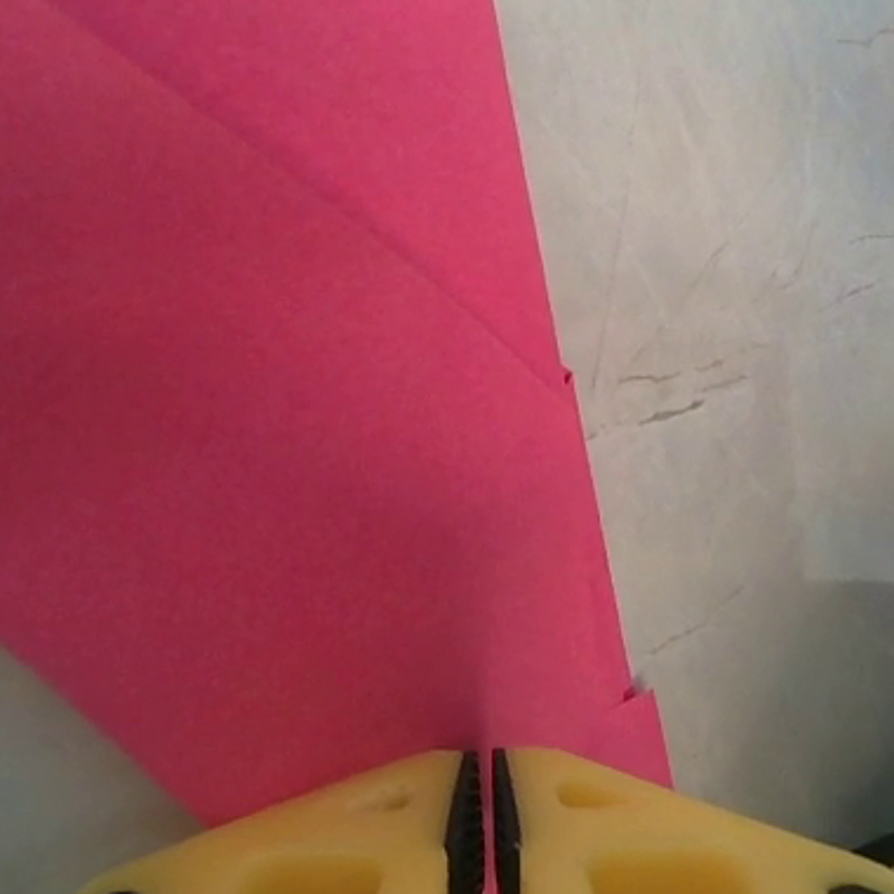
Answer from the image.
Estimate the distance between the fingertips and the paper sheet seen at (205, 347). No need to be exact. 0.05 metres
